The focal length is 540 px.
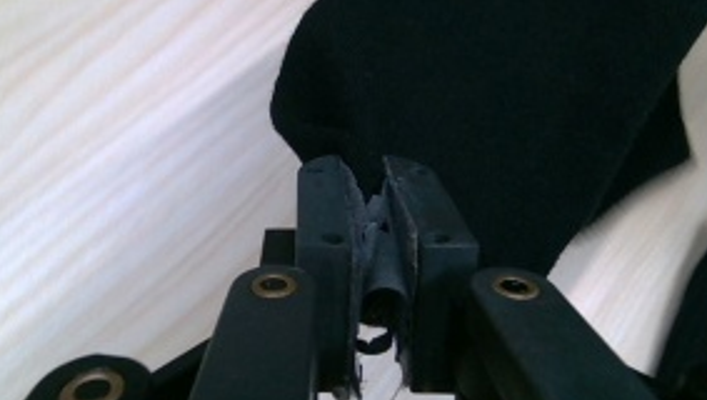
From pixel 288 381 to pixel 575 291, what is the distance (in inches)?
7.39

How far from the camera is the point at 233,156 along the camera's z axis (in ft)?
0.668

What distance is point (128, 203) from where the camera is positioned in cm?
18.6

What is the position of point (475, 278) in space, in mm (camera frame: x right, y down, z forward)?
(17, 11, 78)

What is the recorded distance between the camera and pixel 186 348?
0.174 m

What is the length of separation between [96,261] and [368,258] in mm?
122

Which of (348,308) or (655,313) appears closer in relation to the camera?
(348,308)

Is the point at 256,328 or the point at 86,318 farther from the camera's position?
the point at 86,318

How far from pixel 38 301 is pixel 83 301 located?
0.54 inches

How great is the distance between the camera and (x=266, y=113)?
0.704 feet

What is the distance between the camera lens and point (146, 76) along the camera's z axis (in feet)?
0.678

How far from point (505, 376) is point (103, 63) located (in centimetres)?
19.6

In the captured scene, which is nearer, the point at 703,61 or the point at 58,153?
the point at 58,153

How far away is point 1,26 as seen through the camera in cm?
19.8

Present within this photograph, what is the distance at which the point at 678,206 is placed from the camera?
0.250 metres

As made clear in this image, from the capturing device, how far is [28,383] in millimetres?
158

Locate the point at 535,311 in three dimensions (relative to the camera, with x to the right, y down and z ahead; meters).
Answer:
(0.023, 0.014, 0.071)

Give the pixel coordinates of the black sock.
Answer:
(508, 63)
